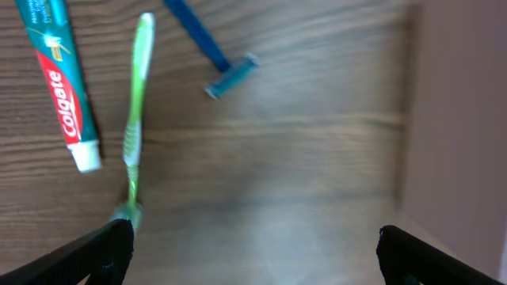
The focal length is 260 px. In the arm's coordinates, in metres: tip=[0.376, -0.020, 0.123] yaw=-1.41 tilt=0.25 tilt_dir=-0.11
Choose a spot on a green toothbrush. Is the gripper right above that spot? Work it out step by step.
Green toothbrush: pixel (135, 119)
Where the gripper would land: (242, 149)
Offset right in the picture ~ -0.085 m
Offset up in the picture ~ 0.028 m
Picture right, in the arm's axes = (cos(yaw), sin(yaw)) = (cos(-1.41), sin(-1.41)) = (0.160, -0.987)
Picture up, in the arm's axes = (-sin(yaw), cos(yaw)) = (0.987, 0.160)
Move = offset right * picture right + offset up * picture up = -0.085 * (0.160, -0.987) + 0.028 * (0.987, 0.160) = (0.014, 0.088) m
Goal = tip + move = (0.376, -0.020) + (0.014, 0.088) = (0.390, 0.068) m
Length of the move = sqrt(0.014**2 + 0.088**2) = 0.089 m
Lined up (within 0.02 m)? 0.089 >= 0.02, so no
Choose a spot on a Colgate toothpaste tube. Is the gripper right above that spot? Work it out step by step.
Colgate toothpaste tube: pixel (64, 88)
Where the gripper would land: (242, 149)
Offset right in the picture ~ -0.128 m
Offset up in the picture ~ 0.051 m
Picture right, in the arm's axes = (cos(yaw), sin(yaw)) = (cos(-1.41), sin(-1.41)) = (0.160, -0.987)
Picture up, in the arm's axes = (-sin(yaw), cos(yaw)) = (0.987, 0.160)
Move = offset right * picture right + offset up * picture up = -0.128 * (0.160, -0.987) + 0.051 * (0.987, 0.160) = (0.030, 0.134) m
Goal = tip + move = (0.376, -0.020) + (0.030, 0.134) = (0.406, 0.114) m
Length of the move = sqrt(0.030**2 + 0.134**2) = 0.137 m
Lined up (within 0.02 m)? 0.137 >= 0.02, so no
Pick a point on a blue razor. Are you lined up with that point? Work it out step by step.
Blue razor: pixel (215, 55)
Where the gripper would land: (242, 149)
Offset right in the picture ~ -0.021 m
Offset up in the picture ~ 0.077 m
Picture right, in the arm's axes = (cos(yaw), sin(yaw)) = (cos(-1.41), sin(-1.41)) = (0.160, -0.987)
Picture up, in the arm's axes = (-sin(yaw), cos(yaw)) = (0.987, 0.160)
Move = offset right * picture right + offset up * picture up = -0.021 * (0.160, -0.987) + 0.077 * (0.987, 0.160) = (0.073, 0.033) m
Goal = tip + move = (0.376, -0.020) + (0.073, 0.033) = (0.449, 0.013) m
Length of the move = sqrt(0.073**2 + 0.033**2) = 0.080 m
Lined up (within 0.02 m)? 0.080 >= 0.02, so no
